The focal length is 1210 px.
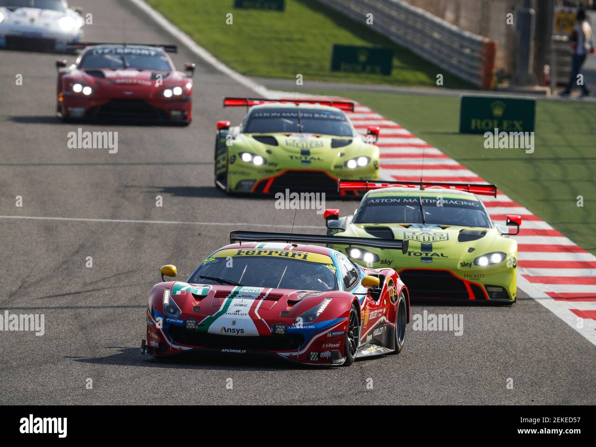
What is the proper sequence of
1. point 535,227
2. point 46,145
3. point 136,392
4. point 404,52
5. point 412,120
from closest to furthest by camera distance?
1. point 136,392
2. point 535,227
3. point 46,145
4. point 412,120
5. point 404,52

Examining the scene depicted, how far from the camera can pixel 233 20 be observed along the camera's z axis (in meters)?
42.9

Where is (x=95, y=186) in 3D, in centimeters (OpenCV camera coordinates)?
(-331, -61, 1971)

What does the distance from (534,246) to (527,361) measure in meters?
6.64

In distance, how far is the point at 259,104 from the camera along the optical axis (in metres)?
20.6

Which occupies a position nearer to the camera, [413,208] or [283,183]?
[413,208]

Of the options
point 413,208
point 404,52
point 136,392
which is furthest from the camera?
point 404,52

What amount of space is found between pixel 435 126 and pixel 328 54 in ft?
33.7

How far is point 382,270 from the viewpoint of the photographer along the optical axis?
38.5ft

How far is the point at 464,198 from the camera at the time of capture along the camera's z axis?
15.1m

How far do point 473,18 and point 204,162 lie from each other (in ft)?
53.3

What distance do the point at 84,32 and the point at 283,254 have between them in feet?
93.4

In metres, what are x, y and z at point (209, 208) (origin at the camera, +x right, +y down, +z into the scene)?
(-1.36, -0.23, 18.44)

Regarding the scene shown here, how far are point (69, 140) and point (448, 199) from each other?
10436 mm

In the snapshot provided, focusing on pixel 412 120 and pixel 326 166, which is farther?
pixel 412 120

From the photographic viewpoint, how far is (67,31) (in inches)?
1207

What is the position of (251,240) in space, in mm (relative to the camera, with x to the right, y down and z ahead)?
(-453, 165, 11680)

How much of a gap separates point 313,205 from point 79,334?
8.24m

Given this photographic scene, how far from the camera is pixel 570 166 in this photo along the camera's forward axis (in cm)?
2365

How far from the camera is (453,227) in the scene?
14325mm

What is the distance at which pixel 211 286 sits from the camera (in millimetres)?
10353

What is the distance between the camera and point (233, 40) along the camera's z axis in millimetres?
39598

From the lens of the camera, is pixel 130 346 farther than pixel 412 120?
No
